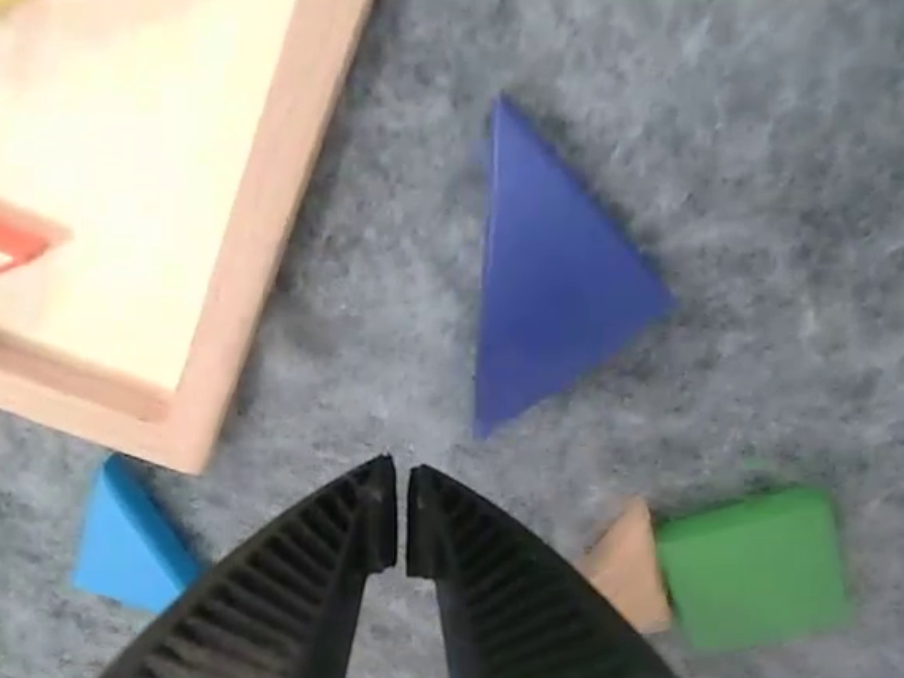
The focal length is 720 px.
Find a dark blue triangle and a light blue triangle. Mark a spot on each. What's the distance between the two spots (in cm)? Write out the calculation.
Dark blue triangle: pixel (554, 290), depth ~ 13.2 cm
Light blue triangle: pixel (129, 542), depth ~ 15.9 cm
Gap in the image plane ~ 10.4 cm
Depth gap = 15.9 - 13.2 = 2.7 cm
Distance = sqrt(gap in the image plane**2 + depth gap**2) = sqrt(10.4**2 + 2.7**2) = 10.7 cm
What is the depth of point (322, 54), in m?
0.12
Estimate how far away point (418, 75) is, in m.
0.12
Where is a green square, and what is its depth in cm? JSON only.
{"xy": [755, 566], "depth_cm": 15.7}
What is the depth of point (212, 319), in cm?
13.7
